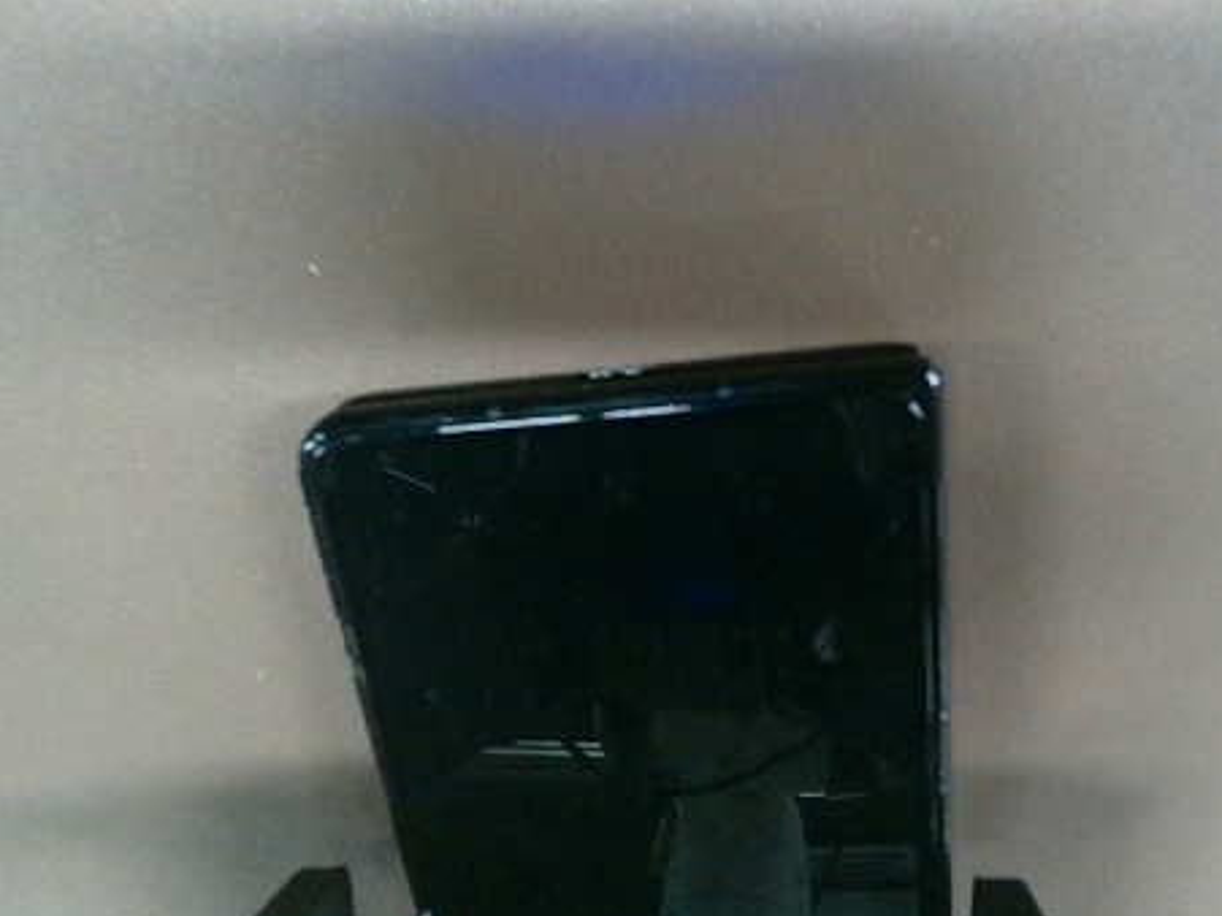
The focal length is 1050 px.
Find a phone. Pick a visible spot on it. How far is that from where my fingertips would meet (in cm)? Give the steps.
Where the fingertips would meet: at (672, 900), depth ≈ 16.4 cm
Phone: at (635, 594), depth ≈ 12.2 cm
Ahead = object depth − fingertip depth = 12.2 − 16.4 = -4.2 cm
Right of the fingertips ≈ -0.1 cm
Down from the fingertips ≈ -5.1 cm
Total distance = √(ahead² + right² + down²) = √((-4.2)² + (-0.1)² + (-5.1)²) = 6.6 cm
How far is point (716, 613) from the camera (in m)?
0.12
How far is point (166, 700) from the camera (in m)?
0.14
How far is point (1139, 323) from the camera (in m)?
0.12
